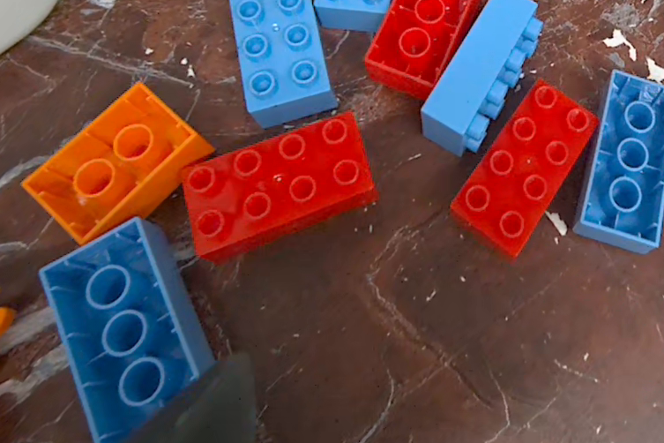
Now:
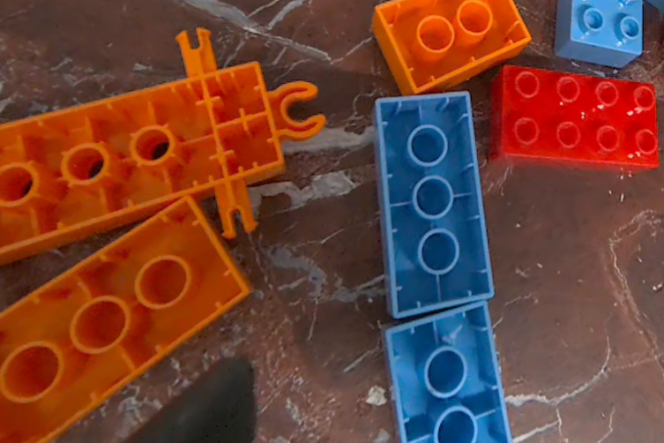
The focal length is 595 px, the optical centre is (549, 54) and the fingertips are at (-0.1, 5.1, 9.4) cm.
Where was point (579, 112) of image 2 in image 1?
[266, 179]
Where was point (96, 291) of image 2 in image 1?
out of view
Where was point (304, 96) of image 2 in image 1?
out of view
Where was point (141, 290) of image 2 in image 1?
out of view
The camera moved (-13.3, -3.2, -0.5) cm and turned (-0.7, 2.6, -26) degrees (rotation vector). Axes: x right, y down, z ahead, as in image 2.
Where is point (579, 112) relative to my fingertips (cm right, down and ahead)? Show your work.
In image 1: (266, 179)
Lens distortion: small
Without the rotation = (266, 179) rotated by (0.7, -2.6, 26) degrees = (208, 29)
Parallax in x = 208 - 579 = -371 px
Pixels from centre = 208 - 549 = -341 px
Depth = (focal length * move right - pixels from centre * move ahead) / parallax = (595 * (-13.3) - (-341) * (-0.5)) / (-371) = (-7913.5 - 170.5) / (-371) = -8084 / (-371) = 21.8 cm
Right of the camera = (x - centre x) * depth / focal length = (579 - 549) * 21.8 / 595 = 1.1 cm
Down from the camera = (y - centre y) * depth / focal length = (112 - 54) * 21.8 / 595 = 2.1 cm
From the fingertips = (right, down, depth) - fingertips = (1.1, 2.1, 21.8) - (-0.1, 5.1, 9.4) = (1.2, -3.0, 12.4) cm
Would the fingertips close on that exact spot? no
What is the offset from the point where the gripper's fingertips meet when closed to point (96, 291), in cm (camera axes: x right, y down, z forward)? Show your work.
In image 1: out of view, so can't triangulate
Depth by eye ~ 16.0 cm
Right of the camera ~ -12.2 cm
Down from the camera ~ 6.0 cm
From the fingertips = (right, down, depth) - fingertips = (-12.2, 6.0, 16.0) - (-0.1, 5.1, 9.4) = (-12.1, 0.9, 6.6) cm
Would the fingertips close on that exact spot? no
